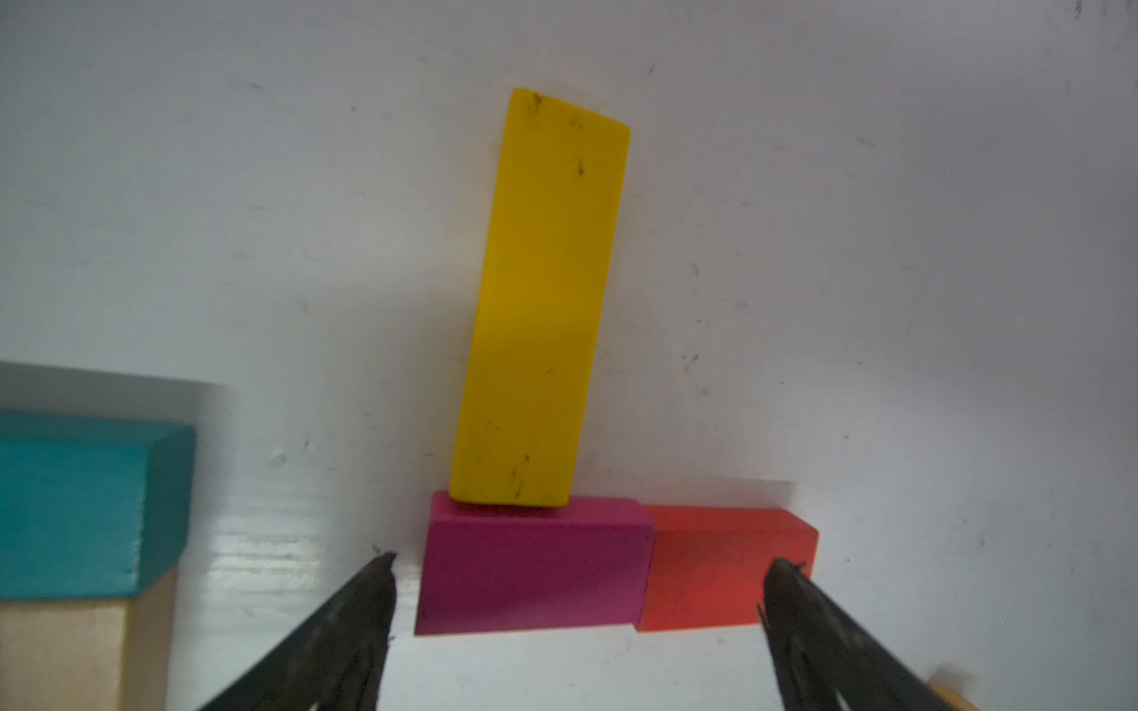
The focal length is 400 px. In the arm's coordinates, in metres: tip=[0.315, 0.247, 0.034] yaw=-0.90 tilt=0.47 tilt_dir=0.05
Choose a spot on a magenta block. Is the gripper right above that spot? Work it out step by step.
Magenta block: pixel (531, 567)
Spot straight below the gripper: (572, 551)
Error right in the picture ≈ -0.012 m
Error up in the picture ≈ -0.002 m
Picture right, in the arm's axes = (cos(yaw), sin(yaw)) = (cos(-0.90), sin(-0.90)) = (0.622, -0.783)
Picture up, in the arm's axes = (-sin(yaw), cos(yaw)) = (0.783, 0.622)
Move = error right * picture right + error up * picture up = -0.012 * (0.622, -0.783) + (-0.002) * (0.783, 0.622) = (-0.009, 0.008) m
New position = tip + move = (0.315, 0.247) + (-0.009, 0.008) = (0.306, 0.255) m
Length of the move = sqrt((-0.009)^2 + 0.008^2) = 0.012 m
Lined up (within 0.02 m)? 0.012 < 0.02, so yes
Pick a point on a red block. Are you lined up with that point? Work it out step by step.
Red block: pixel (707, 572)
Spot straight below the gripper: (572, 551)
Error right in the picture ≈ 0.043 m
Error up in the picture ≈ -0.012 m
Picture right, in the arm's axes = (cos(yaw), sin(yaw)) = (cos(-0.90), sin(-0.90)) = (0.622, -0.783)
Picture up, in the arm's axes = (-sin(yaw), cos(yaw)) = (0.783, 0.622)
Move = error right * picture right + error up * picture up = 0.043 * (0.622, -0.783) + (-0.012) * (0.783, 0.622) = (0.017, -0.041) m
New position = tip + move = (0.315, 0.247) + (0.017, -0.041) = (0.332, 0.206) m
Length of the move = sqrt(0.017^2 + (-0.041)^2) = 0.044 m
Lined up (within 0.02 m)? 0.044 >= 0.02, so no
